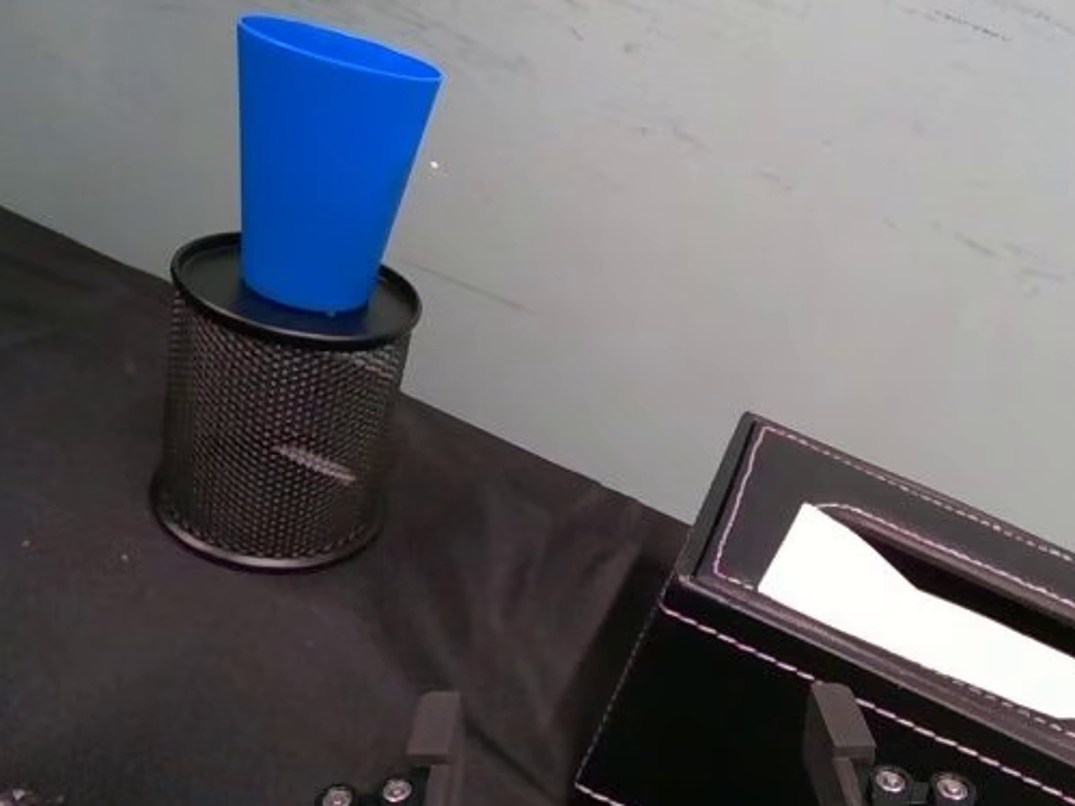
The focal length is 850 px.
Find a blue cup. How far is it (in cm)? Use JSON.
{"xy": [337, 104], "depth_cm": 24.4}
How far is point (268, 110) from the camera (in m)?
0.250
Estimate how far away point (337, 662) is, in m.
0.282
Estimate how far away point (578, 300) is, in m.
0.723
